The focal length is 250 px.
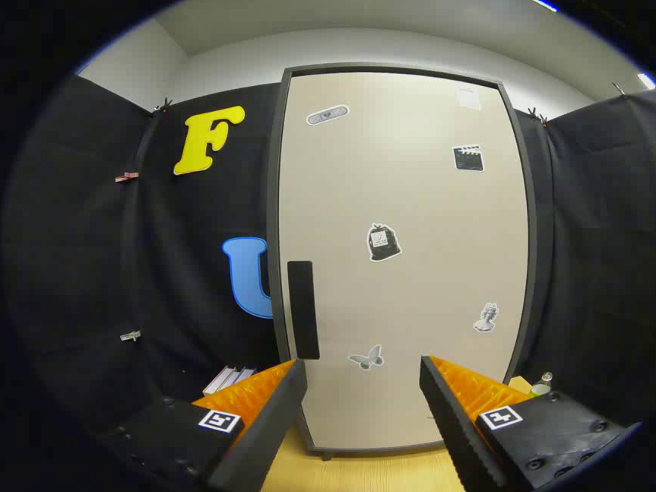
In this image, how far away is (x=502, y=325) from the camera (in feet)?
0.914

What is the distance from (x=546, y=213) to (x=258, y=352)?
4.392 feet

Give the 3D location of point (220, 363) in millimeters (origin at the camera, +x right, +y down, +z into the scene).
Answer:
(-426, 493, 778)

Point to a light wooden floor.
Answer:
[373,477]

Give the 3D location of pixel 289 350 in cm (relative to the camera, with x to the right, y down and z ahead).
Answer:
(-6.2, 17.4, 33.3)

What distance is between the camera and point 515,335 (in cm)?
27.4

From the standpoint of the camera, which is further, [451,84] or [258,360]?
[258,360]

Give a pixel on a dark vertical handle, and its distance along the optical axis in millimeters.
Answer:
[302, 310], 326 millimeters

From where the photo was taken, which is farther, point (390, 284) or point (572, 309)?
point (572, 309)

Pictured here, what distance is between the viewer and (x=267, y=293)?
2.510ft

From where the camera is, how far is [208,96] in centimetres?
77.2

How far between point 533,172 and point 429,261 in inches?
39.07

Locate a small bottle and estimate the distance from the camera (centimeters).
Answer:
(541,385), 32.4 centimeters

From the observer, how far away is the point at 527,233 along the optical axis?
0.272 metres

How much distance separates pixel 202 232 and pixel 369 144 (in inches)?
27.13

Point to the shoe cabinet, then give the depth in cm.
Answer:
(403, 261), 30.4 cm

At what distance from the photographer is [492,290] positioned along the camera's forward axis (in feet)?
0.926

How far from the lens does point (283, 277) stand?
0.328 m

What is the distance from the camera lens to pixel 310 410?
1.097ft

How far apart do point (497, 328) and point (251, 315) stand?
715 mm
